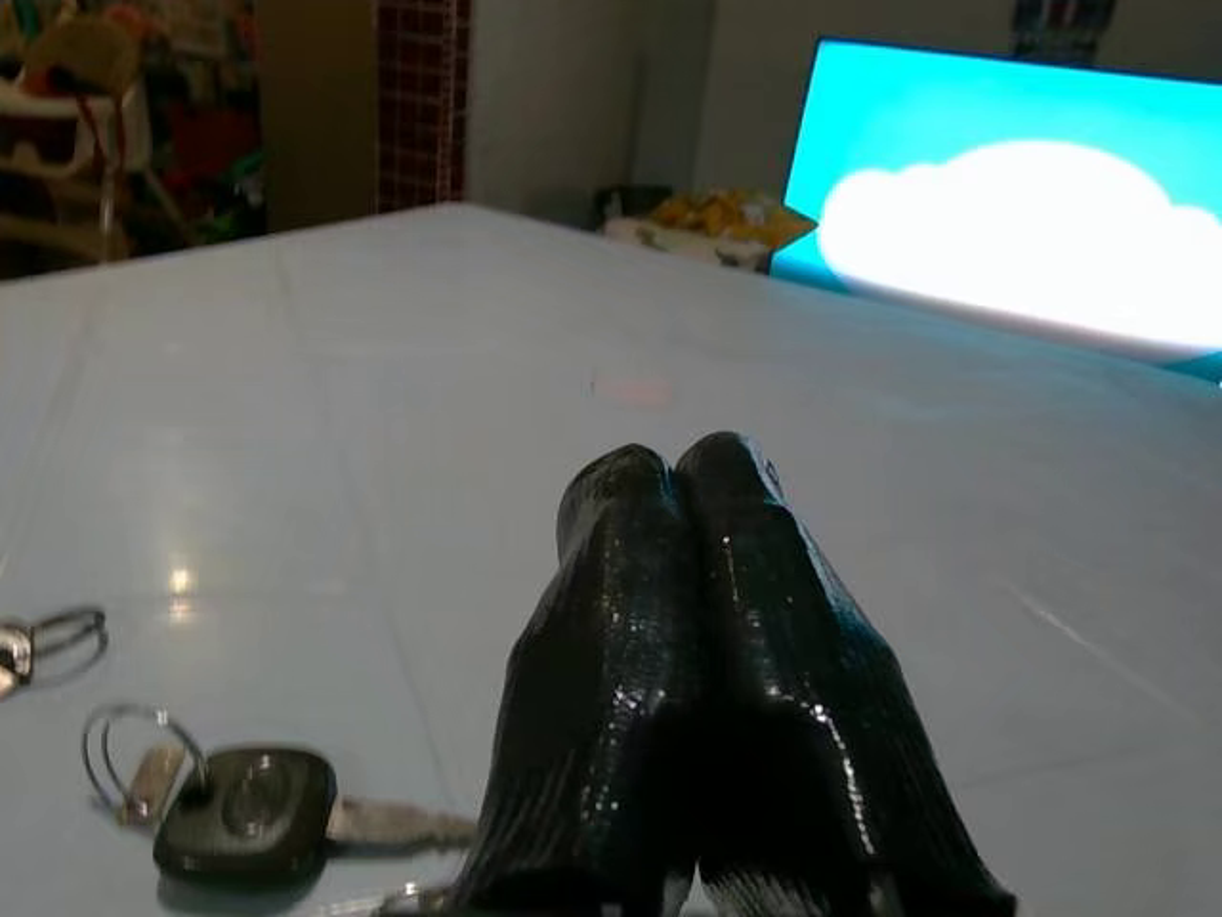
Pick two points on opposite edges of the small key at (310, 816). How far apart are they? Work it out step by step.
Actual size: about 6.2 cm
Opposite edges: (167, 816), (447, 816)
Apparent size = 447 - 167 = 280 px
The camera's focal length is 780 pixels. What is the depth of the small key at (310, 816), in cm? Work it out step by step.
Distance from the camera = focal length * actual size / apparent size = 780 * 6.2 / 280 = 17.3 cm
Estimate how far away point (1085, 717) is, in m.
0.250
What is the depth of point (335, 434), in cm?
35.8
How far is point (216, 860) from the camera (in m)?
0.169
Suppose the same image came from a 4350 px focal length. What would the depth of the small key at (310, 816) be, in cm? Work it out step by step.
Distance from the camera = focal length * actual size / apparent size = 4350 * 6.2 / 280 = 96.3 cm
